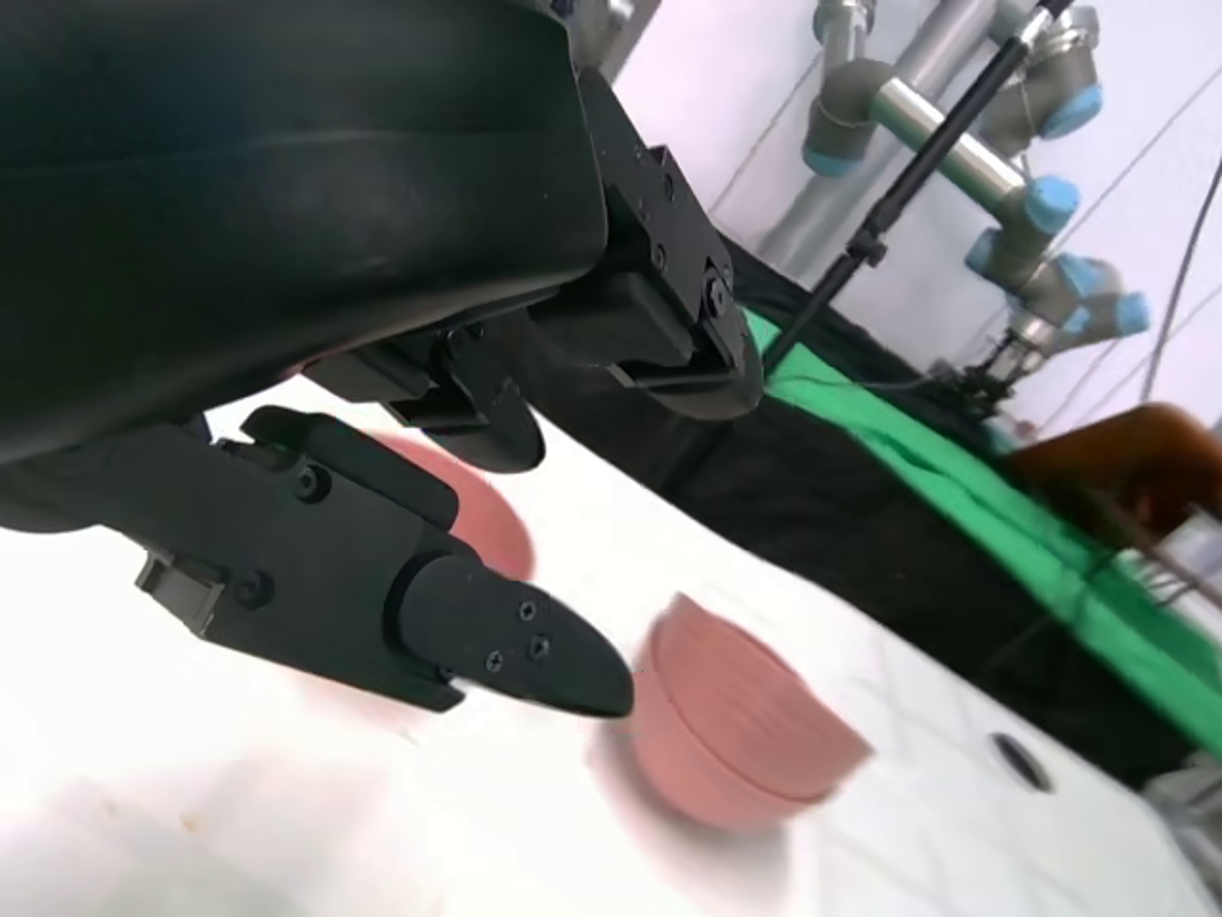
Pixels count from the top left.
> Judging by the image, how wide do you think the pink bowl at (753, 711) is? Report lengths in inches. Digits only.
1.9
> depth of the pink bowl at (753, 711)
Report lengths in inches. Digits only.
12.8
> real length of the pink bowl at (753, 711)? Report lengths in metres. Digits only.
0.107
